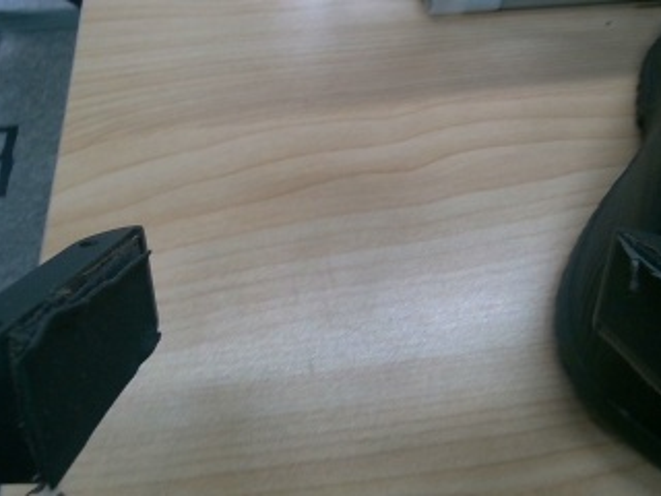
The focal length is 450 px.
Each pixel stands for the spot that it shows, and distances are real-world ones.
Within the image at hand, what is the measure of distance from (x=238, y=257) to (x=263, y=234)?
0.038 ft

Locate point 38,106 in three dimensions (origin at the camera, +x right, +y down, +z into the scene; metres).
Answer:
(-0.657, -0.319, 1.027)

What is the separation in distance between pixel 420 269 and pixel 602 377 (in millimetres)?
60

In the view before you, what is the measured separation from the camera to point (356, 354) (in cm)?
13.3

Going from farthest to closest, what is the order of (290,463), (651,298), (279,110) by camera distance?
(279,110)
(290,463)
(651,298)

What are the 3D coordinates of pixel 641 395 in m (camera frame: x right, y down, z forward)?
(0.073, 0.035, 0.102)

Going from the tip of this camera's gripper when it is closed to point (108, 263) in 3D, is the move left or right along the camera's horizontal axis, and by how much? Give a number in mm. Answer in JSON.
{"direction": "left", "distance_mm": 47}

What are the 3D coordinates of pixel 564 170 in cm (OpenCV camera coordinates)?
(9.1, -3.0, 17.1)

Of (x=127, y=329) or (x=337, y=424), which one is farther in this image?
(x=337, y=424)

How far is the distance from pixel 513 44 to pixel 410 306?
0.481 feet

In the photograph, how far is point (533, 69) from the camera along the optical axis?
7.86 inches

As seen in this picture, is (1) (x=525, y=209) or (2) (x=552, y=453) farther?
(1) (x=525, y=209)

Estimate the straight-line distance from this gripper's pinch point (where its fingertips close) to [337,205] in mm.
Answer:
53

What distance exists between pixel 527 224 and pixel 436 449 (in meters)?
0.084

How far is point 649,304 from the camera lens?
0.074 m

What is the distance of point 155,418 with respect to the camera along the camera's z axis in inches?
4.83

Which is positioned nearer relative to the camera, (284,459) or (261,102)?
(284,459)

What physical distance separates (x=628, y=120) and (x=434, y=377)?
145 millimetres

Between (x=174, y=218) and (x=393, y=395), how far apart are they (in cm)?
9.2

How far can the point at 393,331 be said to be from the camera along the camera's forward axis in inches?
5.38

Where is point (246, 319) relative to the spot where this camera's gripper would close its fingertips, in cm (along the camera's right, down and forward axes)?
(-3.4, 2.6, 3.0)

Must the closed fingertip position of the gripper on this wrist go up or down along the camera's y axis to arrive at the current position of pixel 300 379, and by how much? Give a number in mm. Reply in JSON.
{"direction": "down", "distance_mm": 42}

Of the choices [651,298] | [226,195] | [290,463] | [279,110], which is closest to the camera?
[651,298]

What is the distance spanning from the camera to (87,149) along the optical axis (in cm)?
16.8

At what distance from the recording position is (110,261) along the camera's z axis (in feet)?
0.257

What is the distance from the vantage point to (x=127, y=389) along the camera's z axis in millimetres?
126

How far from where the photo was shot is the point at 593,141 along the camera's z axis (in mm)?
179
